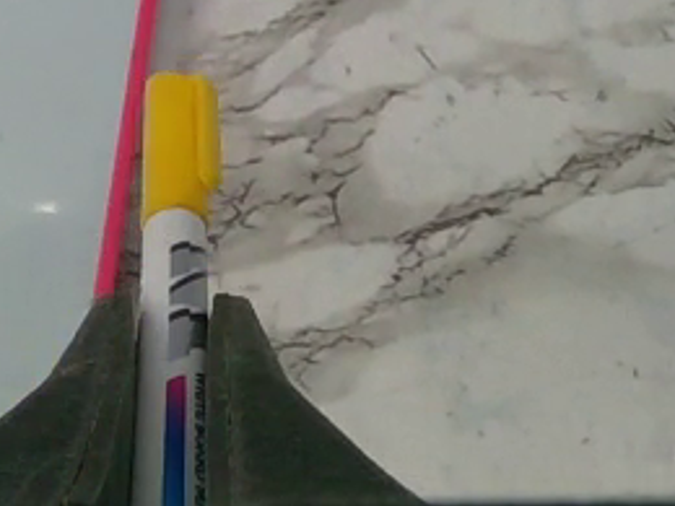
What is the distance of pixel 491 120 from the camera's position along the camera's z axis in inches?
12.97

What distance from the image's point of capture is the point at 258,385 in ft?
0.362

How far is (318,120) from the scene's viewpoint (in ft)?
1.115

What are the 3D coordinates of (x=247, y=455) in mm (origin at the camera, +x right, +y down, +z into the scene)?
(-8, 18, 91)

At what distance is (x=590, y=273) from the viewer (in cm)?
30.9

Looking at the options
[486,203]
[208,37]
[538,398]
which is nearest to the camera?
[538,398]

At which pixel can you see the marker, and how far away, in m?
(180, 146), 0.171 m

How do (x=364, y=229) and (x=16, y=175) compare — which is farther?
(x=364, y=229)

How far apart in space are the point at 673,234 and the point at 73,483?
256mm

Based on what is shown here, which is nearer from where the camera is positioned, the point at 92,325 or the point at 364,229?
the point at 92,325

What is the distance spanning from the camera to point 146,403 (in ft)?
0.414

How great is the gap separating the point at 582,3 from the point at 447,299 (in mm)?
109

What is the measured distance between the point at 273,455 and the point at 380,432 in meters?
0.216

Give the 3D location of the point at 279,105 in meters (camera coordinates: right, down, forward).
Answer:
(-0.020, -0.050, 0.344)

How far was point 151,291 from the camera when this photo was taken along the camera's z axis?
145 millimetres

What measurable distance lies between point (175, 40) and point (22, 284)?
11.4cm

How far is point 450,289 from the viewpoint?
1.032 feet

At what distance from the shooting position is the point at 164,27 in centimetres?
36.2
